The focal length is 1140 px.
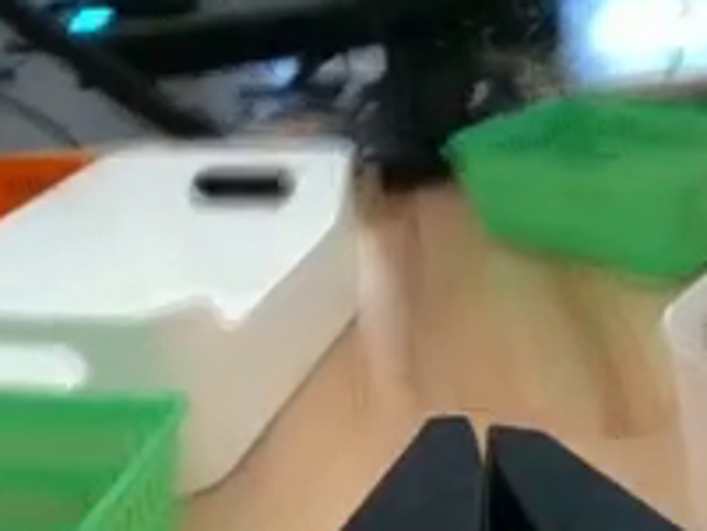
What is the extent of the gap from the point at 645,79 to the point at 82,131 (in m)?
0.439

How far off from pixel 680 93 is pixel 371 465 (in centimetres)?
46.6

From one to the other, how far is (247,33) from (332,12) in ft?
0.271

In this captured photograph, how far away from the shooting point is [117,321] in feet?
1.293

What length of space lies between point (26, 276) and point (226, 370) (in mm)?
136

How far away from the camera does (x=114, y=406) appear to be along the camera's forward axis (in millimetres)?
393

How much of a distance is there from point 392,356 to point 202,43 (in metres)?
0.634

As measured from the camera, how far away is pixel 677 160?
62.3 cm

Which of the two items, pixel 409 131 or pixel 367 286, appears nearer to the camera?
pixel 367 286

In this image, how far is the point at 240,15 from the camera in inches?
42.75

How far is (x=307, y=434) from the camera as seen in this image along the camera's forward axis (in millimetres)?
468

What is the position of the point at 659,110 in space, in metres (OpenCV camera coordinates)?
(0.169, -0.086, 0.627)

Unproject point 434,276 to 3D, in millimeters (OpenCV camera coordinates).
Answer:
(42, 5, 595)

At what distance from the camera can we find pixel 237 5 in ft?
3.648

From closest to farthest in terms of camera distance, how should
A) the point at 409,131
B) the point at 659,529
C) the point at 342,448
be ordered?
the point at 659,529, the point at 342,448, the point at 409,131

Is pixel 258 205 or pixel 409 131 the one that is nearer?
pixel 258 205

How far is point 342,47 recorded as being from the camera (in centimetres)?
103.1

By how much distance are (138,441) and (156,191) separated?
0.782 feet

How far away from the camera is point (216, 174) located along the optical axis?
596 millimetres

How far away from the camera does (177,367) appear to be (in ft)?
1.335

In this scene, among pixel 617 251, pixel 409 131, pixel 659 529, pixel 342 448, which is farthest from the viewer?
pixel 409 131

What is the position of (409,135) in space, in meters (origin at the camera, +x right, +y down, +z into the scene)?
(0.037, -0.084, 0.739)
